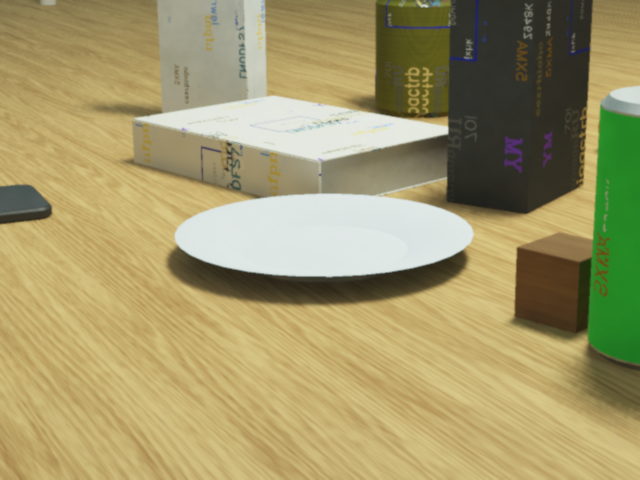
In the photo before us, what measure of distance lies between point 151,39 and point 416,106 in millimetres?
694

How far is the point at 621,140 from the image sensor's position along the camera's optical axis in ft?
1.786

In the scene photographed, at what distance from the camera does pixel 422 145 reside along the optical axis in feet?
2.963

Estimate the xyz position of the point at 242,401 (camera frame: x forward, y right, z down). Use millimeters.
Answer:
(539, -34, 70)

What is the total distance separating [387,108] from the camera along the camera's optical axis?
1170 millimetres

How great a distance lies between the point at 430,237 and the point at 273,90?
0.609 m

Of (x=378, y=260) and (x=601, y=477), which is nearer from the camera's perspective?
(x=601, y=477)

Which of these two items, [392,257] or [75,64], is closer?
[392,257]

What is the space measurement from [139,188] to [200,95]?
0.247 metres

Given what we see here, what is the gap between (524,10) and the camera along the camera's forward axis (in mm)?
796

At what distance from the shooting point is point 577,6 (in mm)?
846

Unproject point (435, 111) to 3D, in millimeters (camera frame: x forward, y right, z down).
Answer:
(1156, 107, -119)

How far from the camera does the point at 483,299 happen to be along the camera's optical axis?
2.182 feet

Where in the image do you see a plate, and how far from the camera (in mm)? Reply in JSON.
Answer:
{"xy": [324, 236], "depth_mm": 770}

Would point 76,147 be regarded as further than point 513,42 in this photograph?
Yes

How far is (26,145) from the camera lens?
3.479 feet

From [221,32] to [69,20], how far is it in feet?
3.110

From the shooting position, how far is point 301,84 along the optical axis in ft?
4.451
